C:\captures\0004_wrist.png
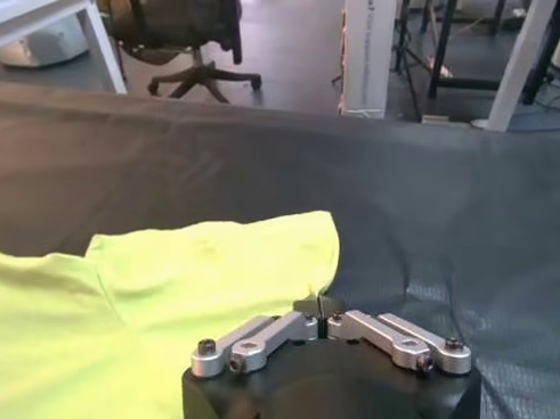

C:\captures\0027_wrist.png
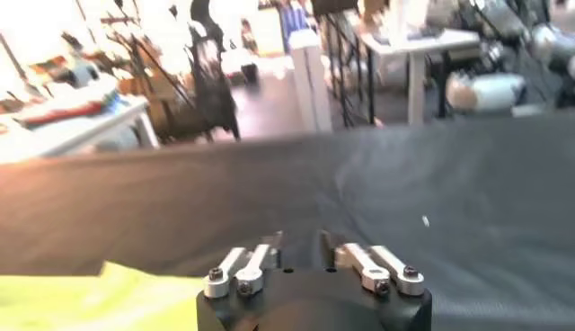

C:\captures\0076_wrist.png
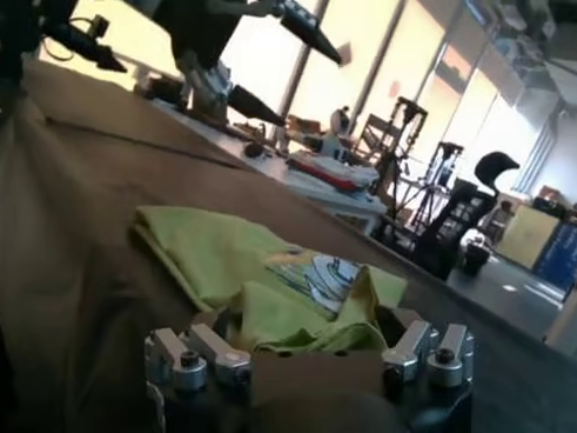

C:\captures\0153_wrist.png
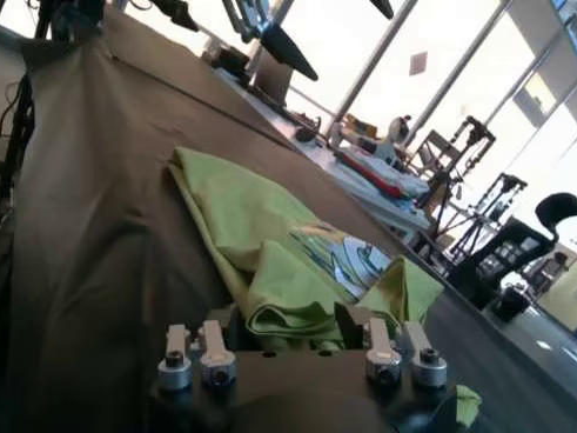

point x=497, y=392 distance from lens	38.5 centimeters
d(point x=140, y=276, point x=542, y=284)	750.3 centimeters
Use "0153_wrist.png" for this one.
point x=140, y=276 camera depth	22.3 centimeters
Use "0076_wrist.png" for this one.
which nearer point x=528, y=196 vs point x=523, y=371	point x=523, y=371
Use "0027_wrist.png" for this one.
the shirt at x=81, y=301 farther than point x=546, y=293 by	6.5 centimeters
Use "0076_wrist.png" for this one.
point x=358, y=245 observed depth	69.8 centimeters
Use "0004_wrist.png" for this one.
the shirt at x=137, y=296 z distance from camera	23.6 centimeters
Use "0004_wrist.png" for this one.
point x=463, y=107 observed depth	189.9 centimeters
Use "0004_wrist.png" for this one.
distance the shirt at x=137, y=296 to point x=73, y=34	272.2 centimeters
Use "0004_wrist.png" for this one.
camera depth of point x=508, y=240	25.3 centimeters
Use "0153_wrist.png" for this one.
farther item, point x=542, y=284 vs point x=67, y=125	point x=542, y=284
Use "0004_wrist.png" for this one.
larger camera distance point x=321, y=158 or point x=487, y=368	point x=321, y=158
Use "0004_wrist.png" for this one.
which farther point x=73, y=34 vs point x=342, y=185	point x=73, y=34
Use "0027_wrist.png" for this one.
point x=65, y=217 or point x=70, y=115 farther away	point x=70, y=115
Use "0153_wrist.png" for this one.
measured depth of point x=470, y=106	550.6 centimeters
